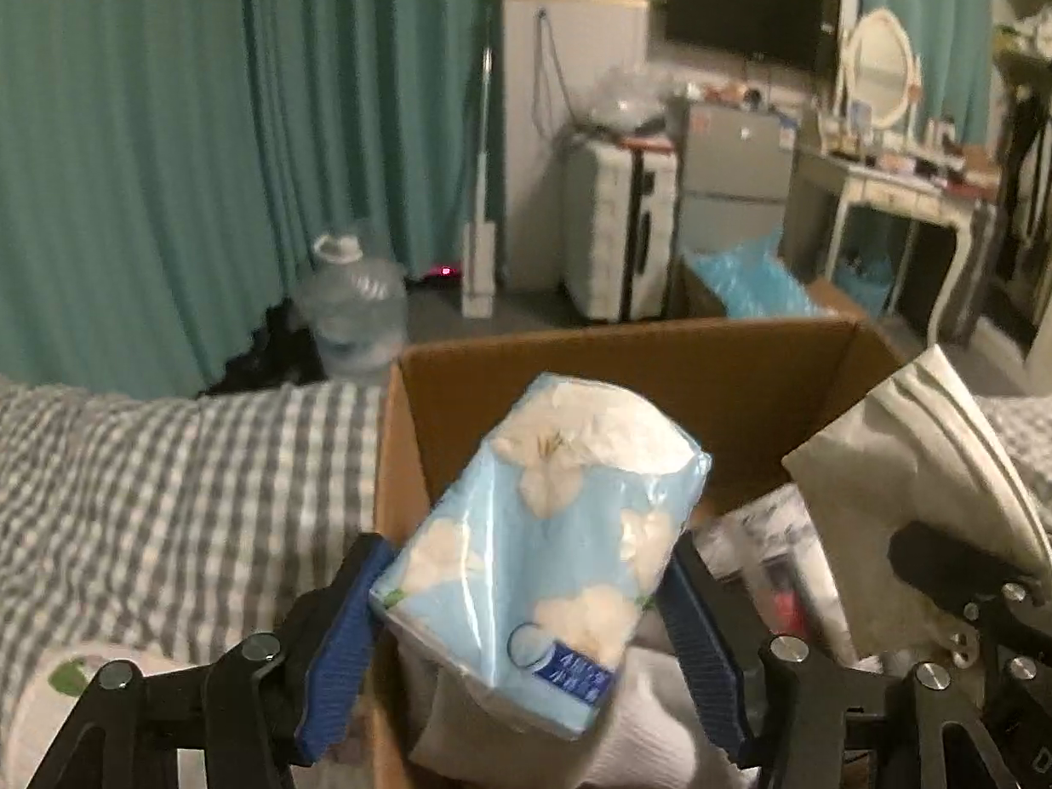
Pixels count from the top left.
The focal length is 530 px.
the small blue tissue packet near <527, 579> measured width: 5 centimeters
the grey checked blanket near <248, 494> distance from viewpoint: 29 centimeters
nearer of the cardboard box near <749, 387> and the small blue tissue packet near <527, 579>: The small blue tissue packet
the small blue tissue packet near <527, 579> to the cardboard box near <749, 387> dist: 18 centimeters
